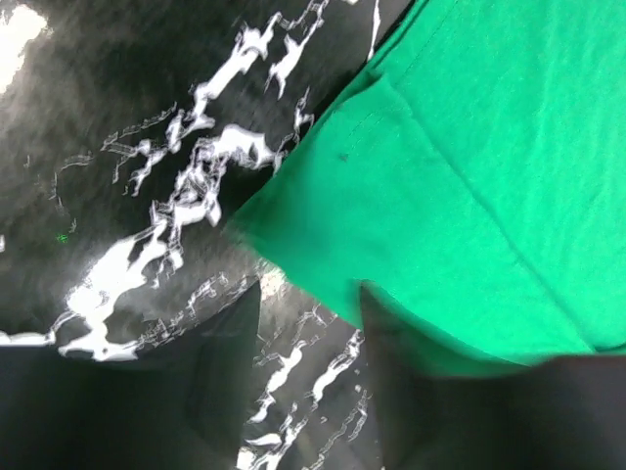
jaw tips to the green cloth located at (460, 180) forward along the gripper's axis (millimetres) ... 87
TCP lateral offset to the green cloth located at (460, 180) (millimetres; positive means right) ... 86
